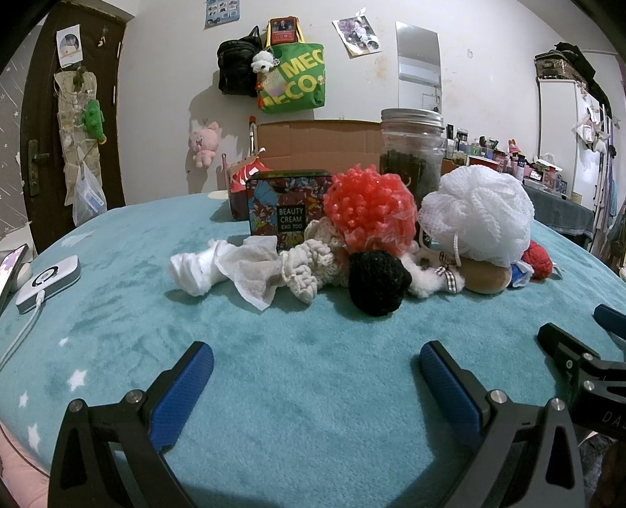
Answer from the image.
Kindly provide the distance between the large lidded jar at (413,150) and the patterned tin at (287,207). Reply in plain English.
The real-world distance between the large lidded jar at (413,150) and the patterned tin at (287,207) is approximately 110 mm.
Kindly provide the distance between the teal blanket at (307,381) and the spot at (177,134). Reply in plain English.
The real-world distance between the teal blanket at (307,381) and the spot at (177,134) is approximately 1543 mm.
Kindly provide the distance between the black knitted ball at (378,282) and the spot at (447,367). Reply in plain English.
The real-world distance between the black knitted ball at (378,282) and the spot at (447,367) is approximately 56 mm.
